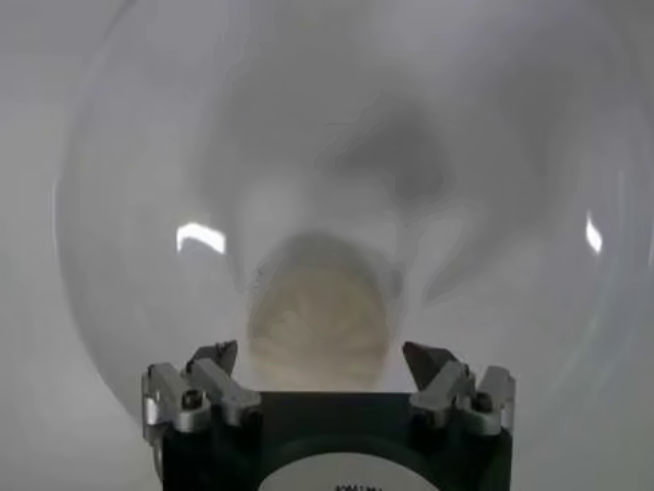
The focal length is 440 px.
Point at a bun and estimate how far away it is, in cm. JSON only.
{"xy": [320, 320], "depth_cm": 25.5}
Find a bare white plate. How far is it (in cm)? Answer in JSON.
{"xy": [510, 174], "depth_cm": 23.9}
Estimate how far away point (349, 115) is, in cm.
23.5
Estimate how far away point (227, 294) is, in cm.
25.9
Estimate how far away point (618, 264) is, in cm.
23.7
